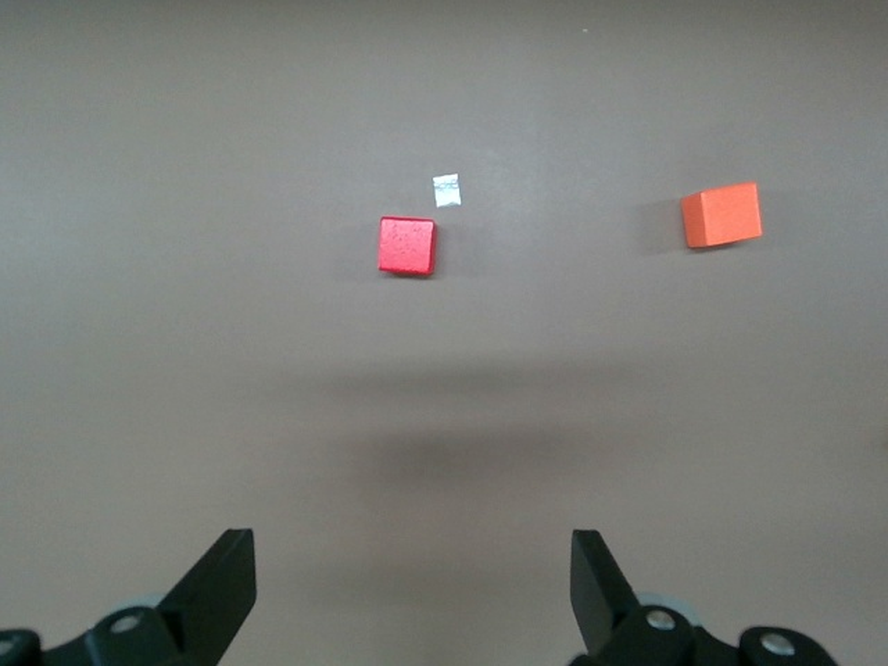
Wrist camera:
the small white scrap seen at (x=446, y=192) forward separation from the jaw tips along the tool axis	38.2 cm
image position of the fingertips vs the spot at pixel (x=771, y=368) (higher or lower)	lower
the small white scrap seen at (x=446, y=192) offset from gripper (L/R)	right: 0.7 cm
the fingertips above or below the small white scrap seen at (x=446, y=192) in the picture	below
